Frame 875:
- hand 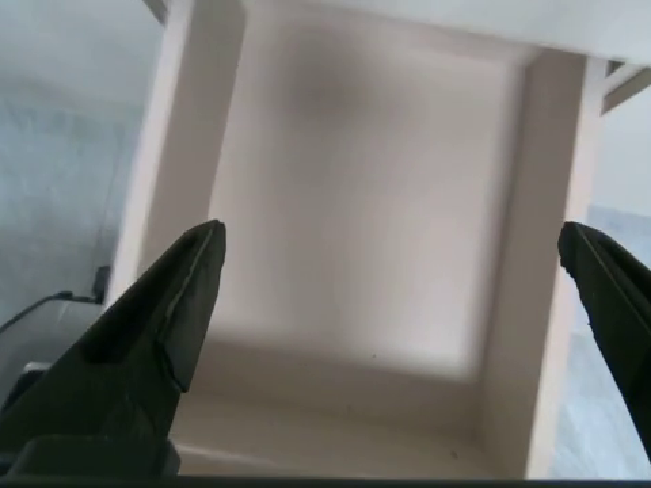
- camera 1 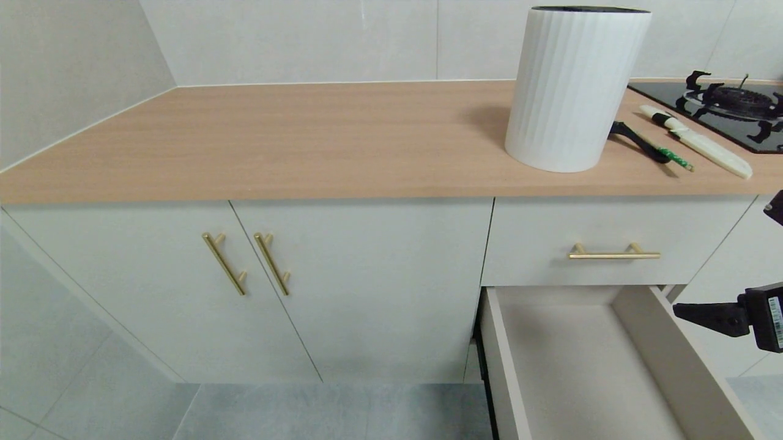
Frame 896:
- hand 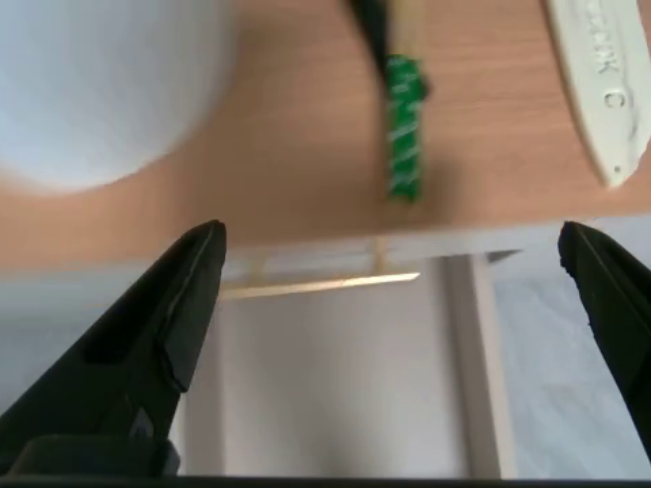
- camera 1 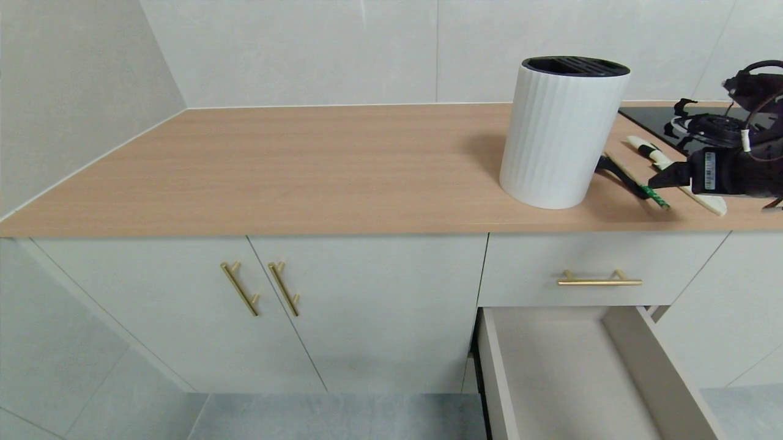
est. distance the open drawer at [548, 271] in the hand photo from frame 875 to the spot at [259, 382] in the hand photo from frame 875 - 305 millimeters.
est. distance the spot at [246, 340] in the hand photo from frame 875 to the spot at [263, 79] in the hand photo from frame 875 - 277 millimeters.
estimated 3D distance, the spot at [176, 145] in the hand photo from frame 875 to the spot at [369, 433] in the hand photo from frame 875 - 317 millimeters.
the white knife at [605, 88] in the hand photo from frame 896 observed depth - 223 millimeters.
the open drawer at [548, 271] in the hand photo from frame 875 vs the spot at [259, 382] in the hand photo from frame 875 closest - The open drawer at [548, 271] in the hand photo from frame 875.
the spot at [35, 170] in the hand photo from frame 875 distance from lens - 857 millimeters.
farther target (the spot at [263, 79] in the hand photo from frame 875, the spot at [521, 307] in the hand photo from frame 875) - The spot at [263, 79] in the hand photo from frame 875.
